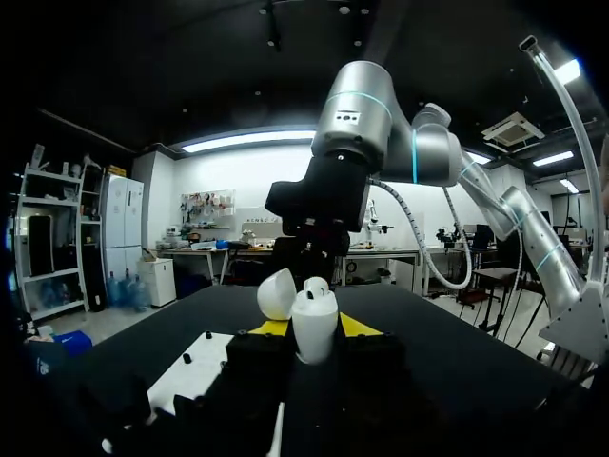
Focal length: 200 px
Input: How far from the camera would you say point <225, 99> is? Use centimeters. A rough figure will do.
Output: Roughly 247 cm.
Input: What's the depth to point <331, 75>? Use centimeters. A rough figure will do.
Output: Roughly 224 cm.
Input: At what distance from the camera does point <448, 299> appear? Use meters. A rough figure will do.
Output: Roughly 2.38 m.
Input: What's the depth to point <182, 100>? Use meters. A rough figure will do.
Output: Roughly 2.23 m.
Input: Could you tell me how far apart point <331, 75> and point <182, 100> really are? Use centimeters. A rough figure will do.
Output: Roughly 256 cm.
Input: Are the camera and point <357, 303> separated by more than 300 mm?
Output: Yes.
